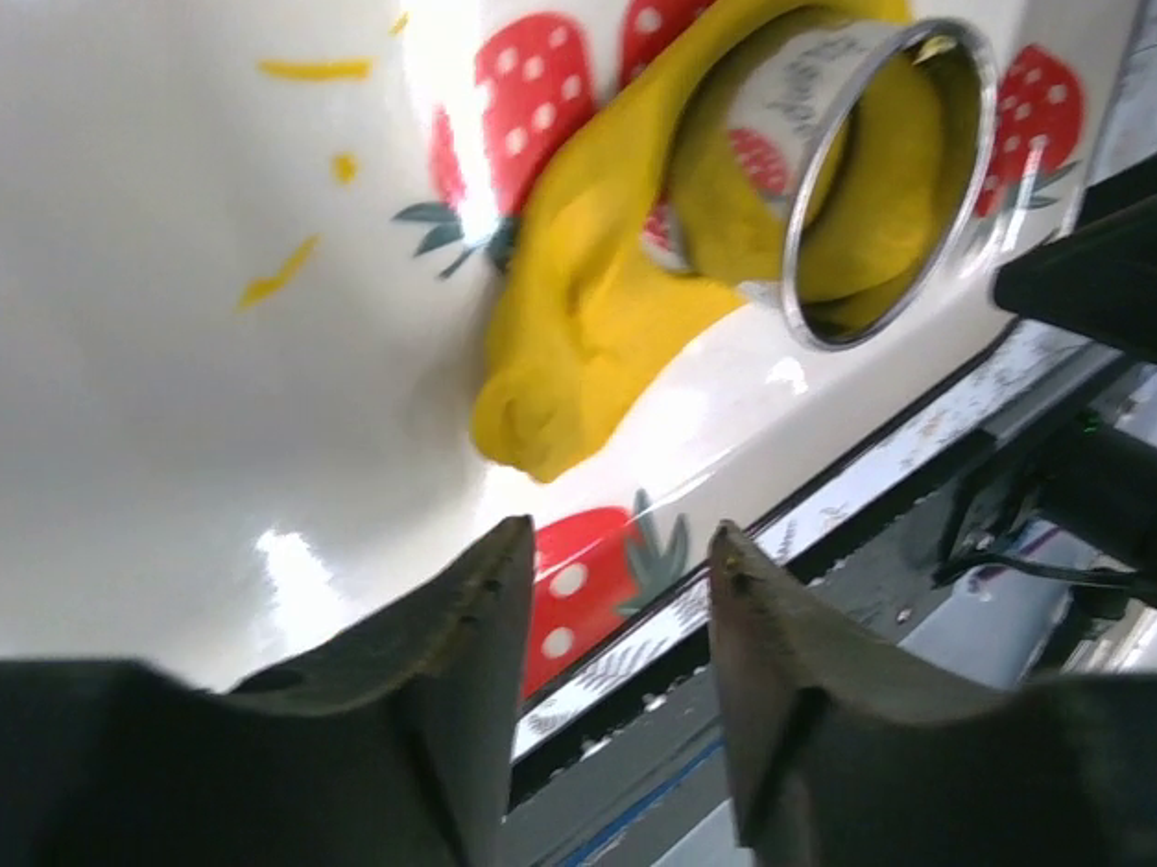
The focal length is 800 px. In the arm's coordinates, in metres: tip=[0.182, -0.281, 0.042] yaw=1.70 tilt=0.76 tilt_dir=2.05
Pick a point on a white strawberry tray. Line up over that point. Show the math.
White strawberry tray: at (176, 229)
Going straight down, the gripper lands at: (549, 479)
Error right in the picture: about -0.050 m
Error up in the picture: about 0.065 m
Picture right, in the arm's axes = (cos(yaw), sin(yaw)) = (cos(1.70), sin(1.70)) = (-0.129, 0.992)
Picture up, in the arm's axes = (-sin(yaw), cos(yaw)) = (-0.992, -0.129)
Move = error right * picture right + error up * picture up = -0.050 * (-0.129, 0.992) + 0.065 * (-0.992, -0.129) = (-0.058, -0.058) m
Target = tip + move = (0.182, -0.281) + (-0.058, -0.058) = (0.124, -0.339) m
Length of the move = sqrt((-0.058)^2 + (-0.058)^2) = 0.082 m
Lined up to begin with (within 0.02 m)? 0.082 >= 0.02, so no
